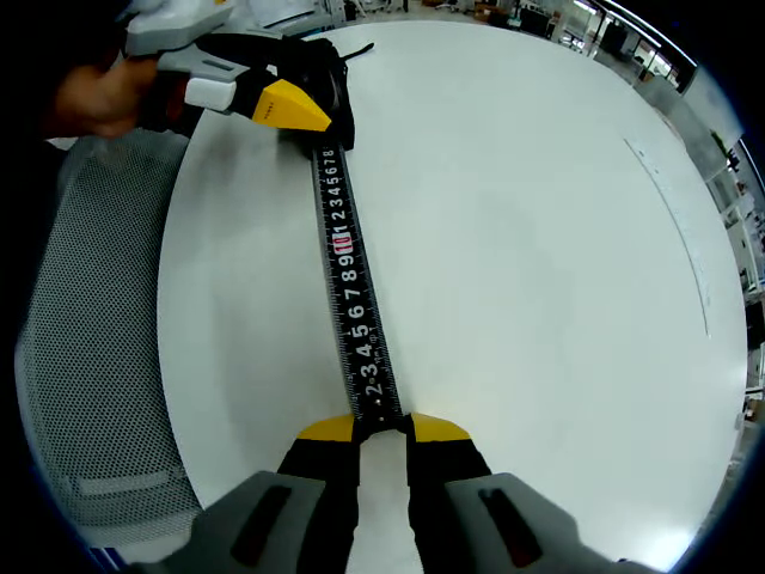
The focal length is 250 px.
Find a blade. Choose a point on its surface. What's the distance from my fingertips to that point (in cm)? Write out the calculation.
Where the fingertips would meet: pixel (394, 411), depth: about 12.5 cm
Blade: pixel (353, 300), depth: about 12.6 cm
Forward = object depth - fingertip depth = 12.6 - 12.5 = 0.1 cm
Right of the fingertips: about -2.1 cm
Down from the fingertips: about -5.9 cm
Straight-line distance = sqrt(forward^2 + right^2 + down^2) = sqrt(0.1^2 + (-2.1)^2 + (-5.9)^2) = 6.3 cm
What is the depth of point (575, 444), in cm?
11.1
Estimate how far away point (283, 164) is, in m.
0.17
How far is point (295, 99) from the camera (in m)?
0.11
